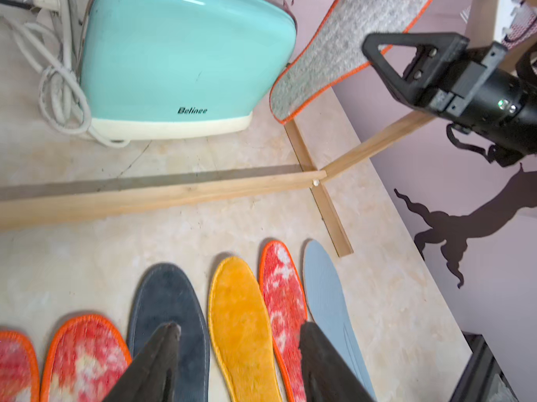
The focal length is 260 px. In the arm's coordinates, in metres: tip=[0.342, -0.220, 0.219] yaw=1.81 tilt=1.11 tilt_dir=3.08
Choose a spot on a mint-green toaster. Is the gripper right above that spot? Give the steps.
Mint-green toaster: pixel (188, 38)
Going straight down, the gripper lands at: (126, 355)
Gap right in the image: about -0.022 m (measured in the arm's xy plane; from this camera angle, the point appears right of the landing spot)
Gap up in the image: about 0.233 m
Image right, in the arm's axes = (cos(yaw), sin(yaw)) = (cos(1.81), sin(1.81)) = (-0.237, 0.972)
Image up, in the arm's axes = (-sin(yaw), cos(yaw)) = (-0.972, -0.237)
Move = gap right * image right + gap up * image up = -0.022 * (-0.237, 0.972) + 0.233 * (-0.972, -0.237) = (-0.221, -0.077) m
Goal = tip + move = (0.342, -0.220) + (-0.221, -0.077) = (0.121, -0.297) m
Length of the move = sqrt((-0.221)^2 + (-0.077)^2) = 0.234 m
Lined up (within 0.02 m)? 0.234 >= 0.02, so no
